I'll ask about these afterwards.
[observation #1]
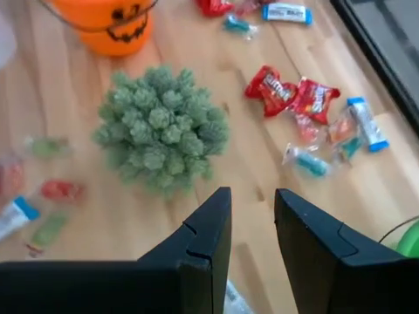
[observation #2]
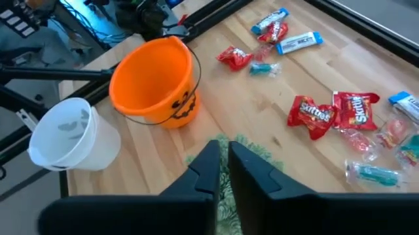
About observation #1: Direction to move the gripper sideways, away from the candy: left.
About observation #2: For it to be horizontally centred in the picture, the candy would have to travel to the left.
